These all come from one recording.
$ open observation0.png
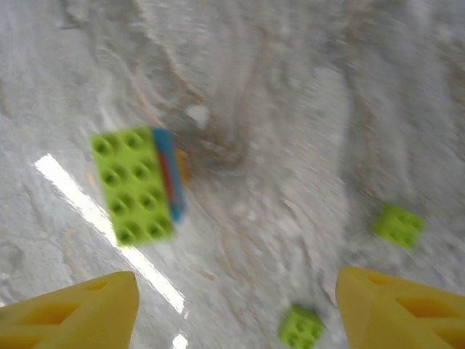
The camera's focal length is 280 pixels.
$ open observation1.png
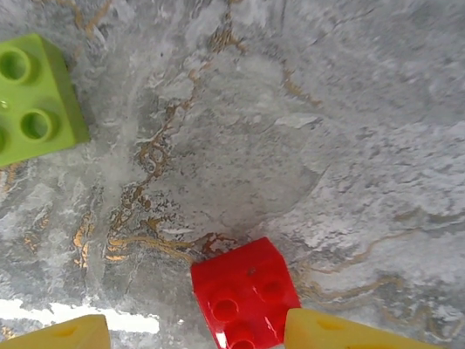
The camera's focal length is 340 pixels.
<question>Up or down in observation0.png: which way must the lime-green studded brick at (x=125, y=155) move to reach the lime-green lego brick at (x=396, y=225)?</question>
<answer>Down</answer>
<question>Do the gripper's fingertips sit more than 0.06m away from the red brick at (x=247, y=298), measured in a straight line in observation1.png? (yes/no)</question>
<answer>No</answer>
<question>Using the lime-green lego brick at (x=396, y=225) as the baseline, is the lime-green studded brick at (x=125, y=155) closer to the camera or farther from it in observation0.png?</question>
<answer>Closer</answer>
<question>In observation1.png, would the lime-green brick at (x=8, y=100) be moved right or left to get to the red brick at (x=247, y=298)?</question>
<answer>Right</answer>
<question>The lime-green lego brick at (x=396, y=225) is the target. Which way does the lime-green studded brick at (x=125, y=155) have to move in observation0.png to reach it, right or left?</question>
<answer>Right</answer>
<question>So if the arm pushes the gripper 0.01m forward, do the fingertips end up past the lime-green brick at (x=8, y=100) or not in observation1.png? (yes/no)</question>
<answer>No</answer>
